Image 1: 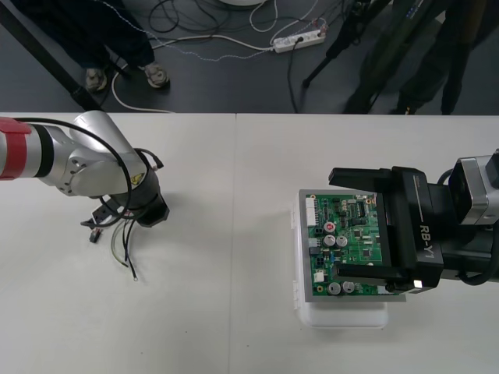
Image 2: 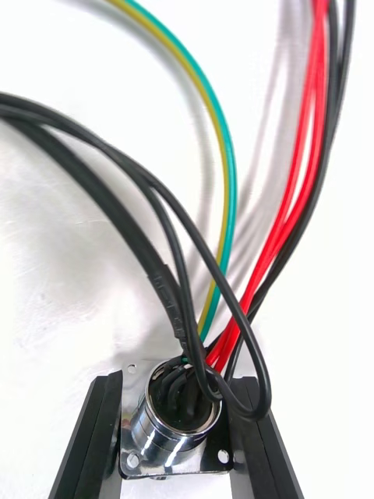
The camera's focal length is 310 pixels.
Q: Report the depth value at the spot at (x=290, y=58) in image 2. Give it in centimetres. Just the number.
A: 8.9
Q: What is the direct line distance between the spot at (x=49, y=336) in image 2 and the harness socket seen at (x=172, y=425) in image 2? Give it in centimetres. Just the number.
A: 5.6
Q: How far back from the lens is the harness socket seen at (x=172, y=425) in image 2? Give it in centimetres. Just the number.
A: 8.7
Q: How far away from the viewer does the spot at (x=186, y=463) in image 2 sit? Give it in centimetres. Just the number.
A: 8.9
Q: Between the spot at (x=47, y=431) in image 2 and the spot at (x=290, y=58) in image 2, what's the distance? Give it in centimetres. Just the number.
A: 16.4
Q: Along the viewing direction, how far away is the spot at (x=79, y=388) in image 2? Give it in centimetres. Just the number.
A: 12.0
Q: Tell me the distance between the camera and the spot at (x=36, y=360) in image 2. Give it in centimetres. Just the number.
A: 11.6
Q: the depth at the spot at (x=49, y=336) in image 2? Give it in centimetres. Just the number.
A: 11.3
